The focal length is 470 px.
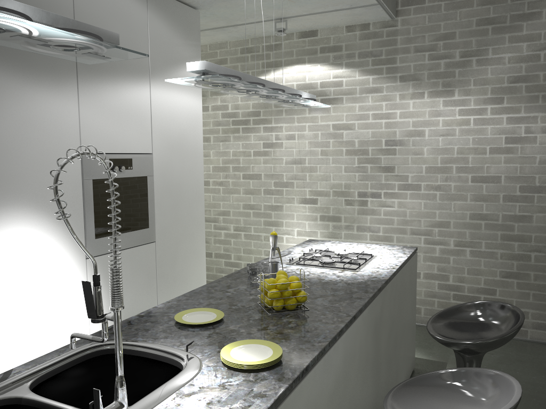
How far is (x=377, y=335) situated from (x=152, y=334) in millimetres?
1244

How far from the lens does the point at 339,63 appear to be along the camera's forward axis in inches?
190

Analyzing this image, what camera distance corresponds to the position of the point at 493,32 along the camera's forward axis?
4186mm

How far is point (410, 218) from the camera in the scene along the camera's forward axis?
15.3ft

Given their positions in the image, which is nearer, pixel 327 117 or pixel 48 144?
pixel 48 144

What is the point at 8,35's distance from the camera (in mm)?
1351

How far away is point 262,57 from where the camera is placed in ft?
17.0

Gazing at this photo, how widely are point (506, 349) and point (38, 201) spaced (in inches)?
153

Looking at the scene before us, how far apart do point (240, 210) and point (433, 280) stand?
2237 mm

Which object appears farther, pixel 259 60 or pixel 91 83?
pixel 259 60

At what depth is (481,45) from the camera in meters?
4.24

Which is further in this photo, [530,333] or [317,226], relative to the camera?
[317,226]

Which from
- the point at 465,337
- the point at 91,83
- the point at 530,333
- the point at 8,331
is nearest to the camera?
the point at 465,337

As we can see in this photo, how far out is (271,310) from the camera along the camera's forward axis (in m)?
2.18

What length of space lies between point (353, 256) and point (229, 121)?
2.74m

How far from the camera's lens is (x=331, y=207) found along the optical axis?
5000mm

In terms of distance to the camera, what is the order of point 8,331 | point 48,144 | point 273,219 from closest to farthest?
point 8,331 < point 48,144 < point 273,219

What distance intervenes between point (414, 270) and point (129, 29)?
109 inches

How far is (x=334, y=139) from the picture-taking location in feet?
16.1

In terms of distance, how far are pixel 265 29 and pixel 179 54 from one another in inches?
50.9

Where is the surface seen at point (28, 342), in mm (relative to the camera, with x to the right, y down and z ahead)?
(-1438, 814, 2780)

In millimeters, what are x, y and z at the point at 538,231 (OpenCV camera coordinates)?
(2346, 243, 4182)

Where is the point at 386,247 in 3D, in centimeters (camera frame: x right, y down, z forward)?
(87, 34, 365)
